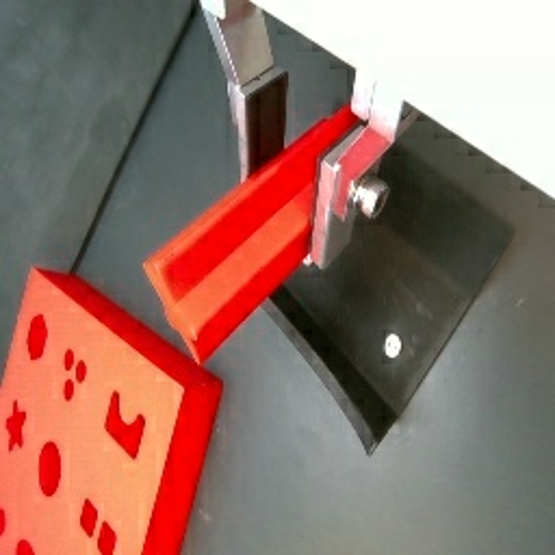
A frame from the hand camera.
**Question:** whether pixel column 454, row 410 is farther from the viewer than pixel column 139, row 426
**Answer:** Nope

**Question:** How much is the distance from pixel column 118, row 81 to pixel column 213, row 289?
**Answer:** Approx. 0.305 metres

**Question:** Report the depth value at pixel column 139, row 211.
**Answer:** Approx. 0.353 metres

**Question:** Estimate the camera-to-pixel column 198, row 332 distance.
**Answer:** Approx. 0.109 metres

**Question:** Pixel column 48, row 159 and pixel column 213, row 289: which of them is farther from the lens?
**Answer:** Pixel column 48, row 159

